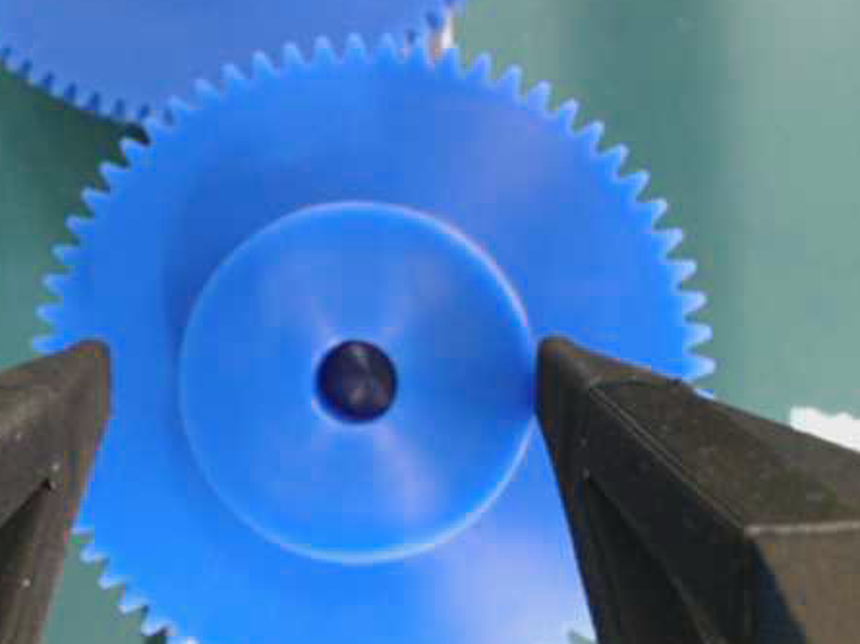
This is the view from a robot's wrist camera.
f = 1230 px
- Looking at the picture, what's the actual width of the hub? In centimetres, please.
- 1.1 centimeters
